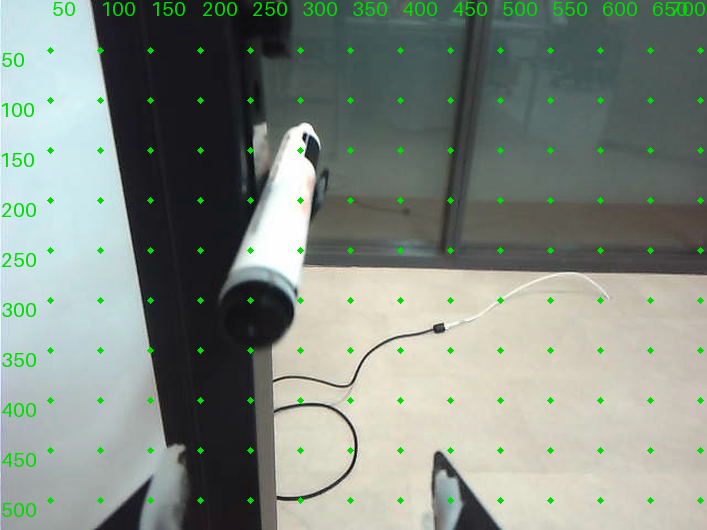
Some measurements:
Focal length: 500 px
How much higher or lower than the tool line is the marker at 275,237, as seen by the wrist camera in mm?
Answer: Up: 25 millimeters.
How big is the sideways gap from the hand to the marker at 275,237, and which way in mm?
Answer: Left: 12 millimeters.
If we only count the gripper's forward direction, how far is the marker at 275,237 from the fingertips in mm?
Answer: 42 millimeters.
